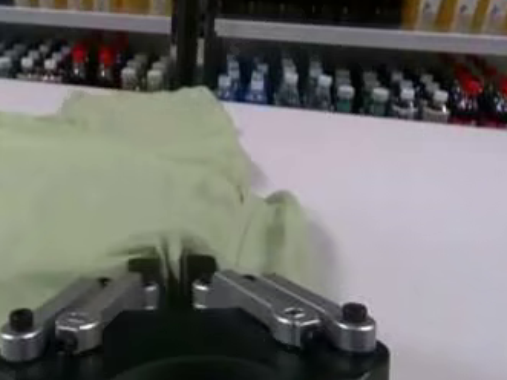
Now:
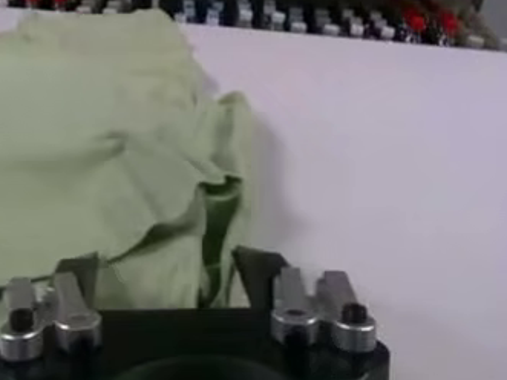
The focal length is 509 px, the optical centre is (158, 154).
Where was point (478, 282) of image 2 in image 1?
out of view
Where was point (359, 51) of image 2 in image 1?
[414, 135]
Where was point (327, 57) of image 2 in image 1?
[379, 142]
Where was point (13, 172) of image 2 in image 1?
[51, 282]
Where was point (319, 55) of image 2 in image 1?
[371, 140]
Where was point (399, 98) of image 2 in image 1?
[462, 197]
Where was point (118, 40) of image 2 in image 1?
[163, 124]
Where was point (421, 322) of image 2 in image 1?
out of view
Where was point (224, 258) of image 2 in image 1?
out of view
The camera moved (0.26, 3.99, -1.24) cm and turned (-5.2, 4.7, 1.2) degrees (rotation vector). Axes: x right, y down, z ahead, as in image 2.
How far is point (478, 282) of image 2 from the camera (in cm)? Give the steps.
Match in image 1: out of view, so can't triangulate
Depth ≈ 26.1 cm
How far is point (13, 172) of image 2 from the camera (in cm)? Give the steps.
Match in image 1: (51, 282)
Lens distortion: small
Without the rotation = (51, 282) rotated by (5.2, -4.7, -1.2) degrees = (11, 239)
Parallax in y = 239 - 172 = 67 px
Pixels from centre = 239 - 154 = 85 px
Depth = (focal length × move down - pixels from centre × move ahead) / parallax = (509 × 3.99 - 85 × (-1.24)) / 67 = (2030.91 - (-105.4)) / 67 = 2136.31 / 67 = 31.9 cm
